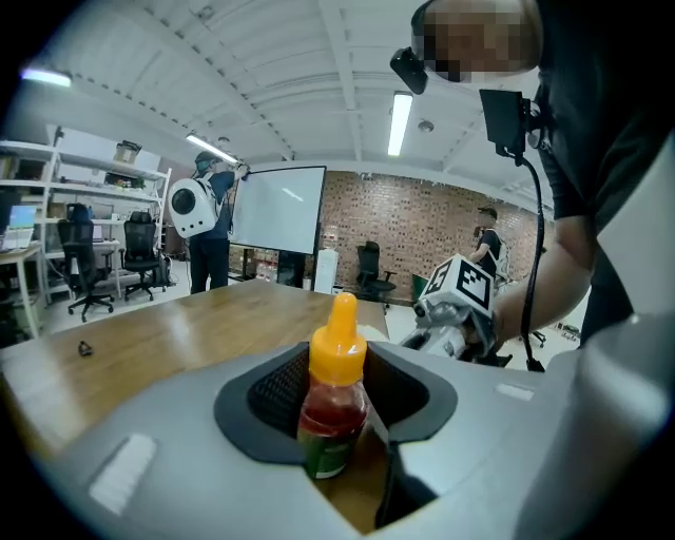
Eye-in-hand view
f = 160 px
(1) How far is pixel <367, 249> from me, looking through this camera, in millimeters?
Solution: The distance from the camera to pixel <367, 249> is 2954 mm.
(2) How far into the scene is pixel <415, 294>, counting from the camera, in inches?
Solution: Pixel <415, 294> has a depth from the camera of 117.0 in.
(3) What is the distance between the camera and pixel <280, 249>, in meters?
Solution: Pixel <280, 249> is at a depth of 1.666 m.
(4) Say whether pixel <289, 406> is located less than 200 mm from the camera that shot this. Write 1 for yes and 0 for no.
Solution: 1
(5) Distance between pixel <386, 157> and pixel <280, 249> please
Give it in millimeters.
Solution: The distance separating pixel <386, 157> and pixel <280, 249> is roughly 2991 mm.
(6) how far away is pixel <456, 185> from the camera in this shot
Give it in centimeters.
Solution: The distance from the camera to pixel <456, 185> is 277.9 cm.
